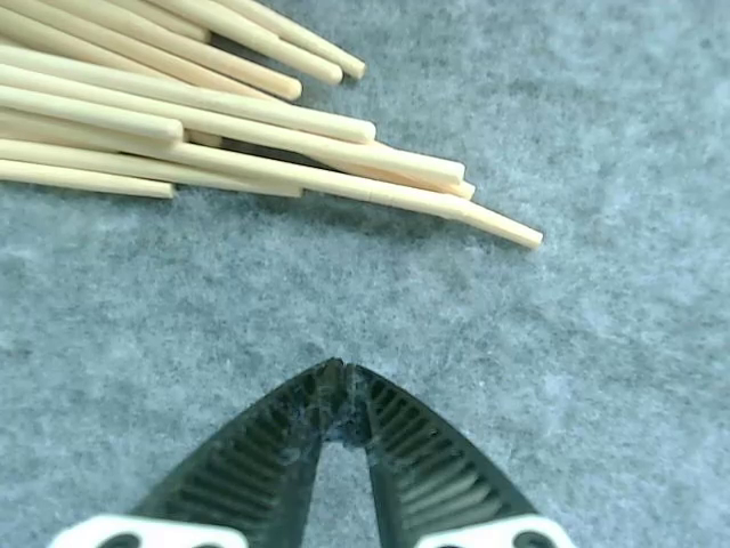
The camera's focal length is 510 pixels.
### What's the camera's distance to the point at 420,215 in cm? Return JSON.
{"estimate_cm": 14.4}

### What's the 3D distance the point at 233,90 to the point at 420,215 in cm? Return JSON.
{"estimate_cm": 6.3}

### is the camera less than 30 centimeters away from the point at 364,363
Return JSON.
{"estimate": true}

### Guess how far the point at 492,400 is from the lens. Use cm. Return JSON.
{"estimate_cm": 13.6}

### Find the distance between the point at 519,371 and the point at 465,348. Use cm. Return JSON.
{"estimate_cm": 1.5}

